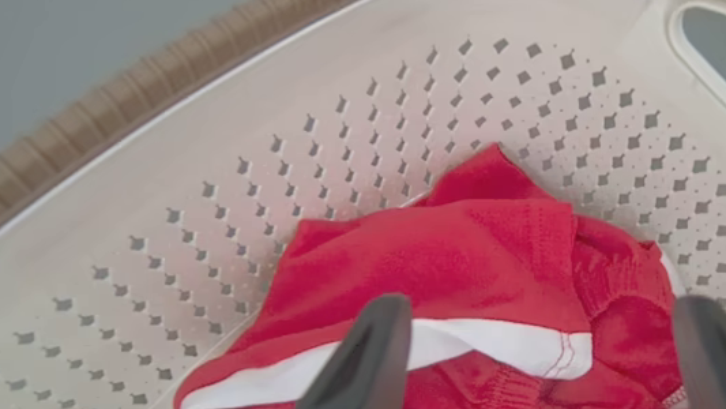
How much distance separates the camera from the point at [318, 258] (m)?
0.243 meters.

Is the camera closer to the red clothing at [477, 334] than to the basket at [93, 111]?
No.

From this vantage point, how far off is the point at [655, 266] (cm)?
22.7 centimeters.

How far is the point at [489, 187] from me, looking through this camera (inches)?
10.3 inches.

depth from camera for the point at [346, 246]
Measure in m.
0.239 meters.

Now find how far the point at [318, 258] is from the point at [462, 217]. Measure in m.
0.052 meters.

